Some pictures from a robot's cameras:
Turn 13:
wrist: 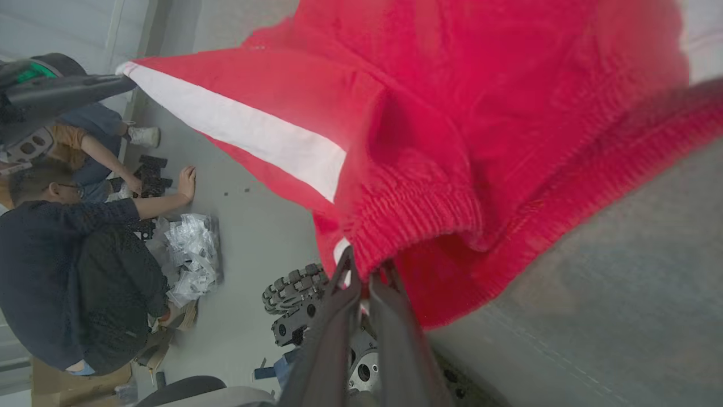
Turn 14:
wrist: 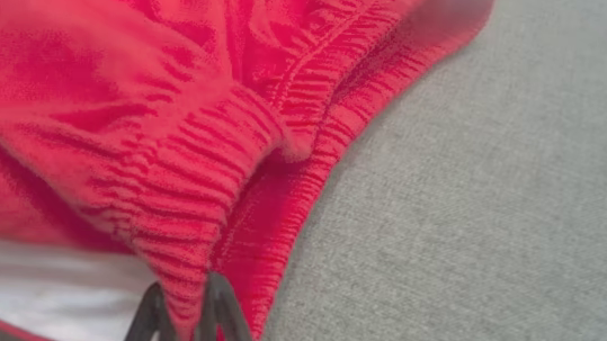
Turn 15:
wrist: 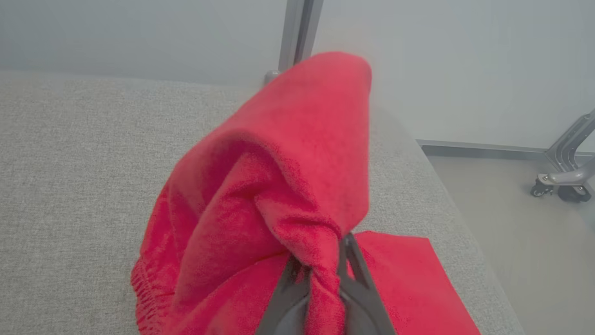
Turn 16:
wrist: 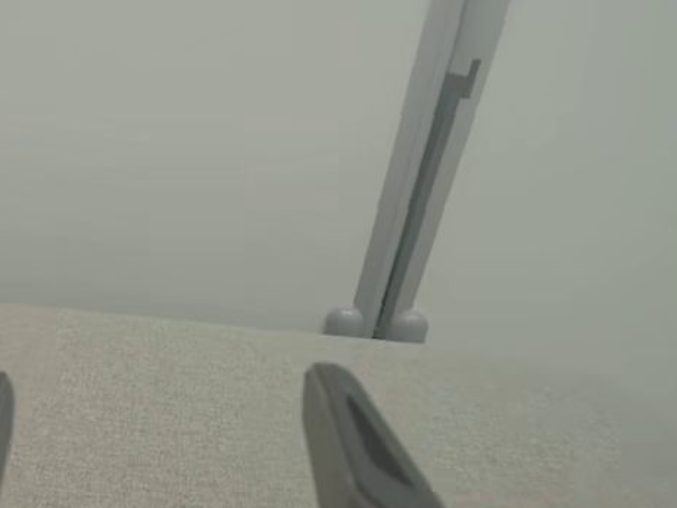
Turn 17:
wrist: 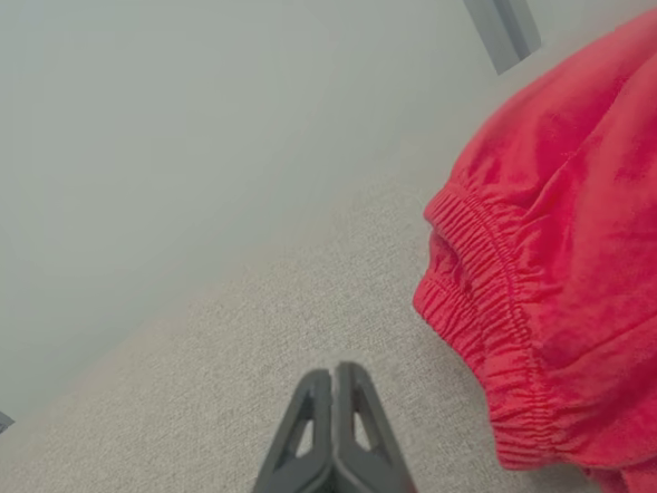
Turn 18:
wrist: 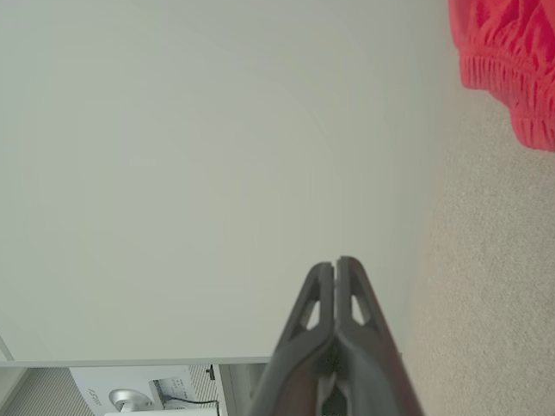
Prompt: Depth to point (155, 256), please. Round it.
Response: 32 inches from the camera.

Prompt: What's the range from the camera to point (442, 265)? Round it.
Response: Point (442, 265) sits about 15 inches away.

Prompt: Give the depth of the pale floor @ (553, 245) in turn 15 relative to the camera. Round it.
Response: Close to 29 inches.

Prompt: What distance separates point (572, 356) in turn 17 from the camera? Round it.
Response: About 6 inches.

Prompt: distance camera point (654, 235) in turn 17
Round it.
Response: The depth is 6 inches.

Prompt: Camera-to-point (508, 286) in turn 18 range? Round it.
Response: 10 inches, roughly.

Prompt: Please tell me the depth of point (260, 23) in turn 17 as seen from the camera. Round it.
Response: Roughly 27 inches.

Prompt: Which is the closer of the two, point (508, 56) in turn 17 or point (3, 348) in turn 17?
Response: That would be point (508, 56) in turn 17.

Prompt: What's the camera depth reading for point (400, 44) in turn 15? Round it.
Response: Looks like 29 inches.

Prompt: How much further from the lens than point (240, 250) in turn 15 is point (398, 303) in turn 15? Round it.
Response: Point (398, 303) in turn 15 is farther by 4 inches.

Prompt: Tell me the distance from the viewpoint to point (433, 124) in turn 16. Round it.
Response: Depth: 29 inches.

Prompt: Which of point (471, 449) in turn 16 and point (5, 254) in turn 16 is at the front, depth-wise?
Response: Point (471, 449) in turn 16 is nearer the lens.

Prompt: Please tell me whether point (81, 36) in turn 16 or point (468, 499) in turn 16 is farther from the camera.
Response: Point (81, 36) in turn 16, by depth.

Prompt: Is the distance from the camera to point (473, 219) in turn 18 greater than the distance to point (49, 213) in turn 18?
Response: No

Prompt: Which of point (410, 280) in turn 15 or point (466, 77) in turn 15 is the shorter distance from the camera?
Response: Point (410, 280) in turn 15 sits closer.

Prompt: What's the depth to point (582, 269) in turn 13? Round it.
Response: 5 inches or so.

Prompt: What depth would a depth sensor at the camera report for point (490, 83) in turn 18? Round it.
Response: 6 inches or so.

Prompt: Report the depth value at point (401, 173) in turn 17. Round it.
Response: Depth: 16 inches.

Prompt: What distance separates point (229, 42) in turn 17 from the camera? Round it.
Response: Looks like 27 inches.

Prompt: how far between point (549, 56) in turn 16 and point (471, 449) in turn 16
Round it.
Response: approx 18 inches

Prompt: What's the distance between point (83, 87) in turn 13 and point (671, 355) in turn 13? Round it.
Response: Best guess: 15 inches.

